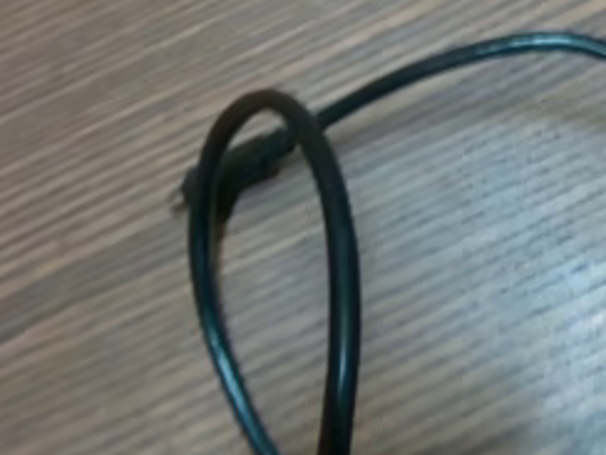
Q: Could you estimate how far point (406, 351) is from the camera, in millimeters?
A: ~195 mm
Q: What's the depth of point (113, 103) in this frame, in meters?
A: ~0.228 m
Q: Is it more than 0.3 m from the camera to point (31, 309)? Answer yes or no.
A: No
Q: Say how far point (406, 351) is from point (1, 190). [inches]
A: ~4.5 in
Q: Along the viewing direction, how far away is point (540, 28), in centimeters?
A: ~20.7 cm
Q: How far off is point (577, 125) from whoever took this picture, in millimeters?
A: ~199 mm
